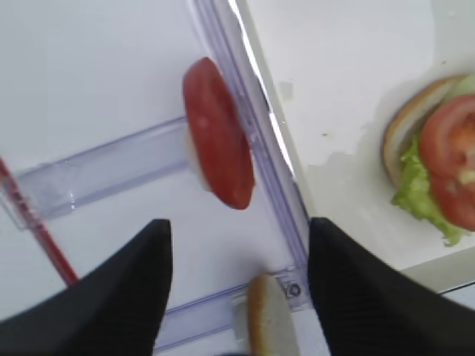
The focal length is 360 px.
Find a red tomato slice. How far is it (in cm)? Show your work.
Pixel: (218, 135)
Edge pixels: (194, 64), (242, 208)
Size in the image = √((242 − 194)² + (208 − 64)²) = 152 px
Physical size ≈ 7.9 cm
Distance from the camera = focal length × physical size / size in the image = 360 × 7.9 / 152 = 18.7 cm
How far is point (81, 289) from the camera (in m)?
0.076
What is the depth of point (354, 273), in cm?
8.2
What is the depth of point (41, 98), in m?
0.230
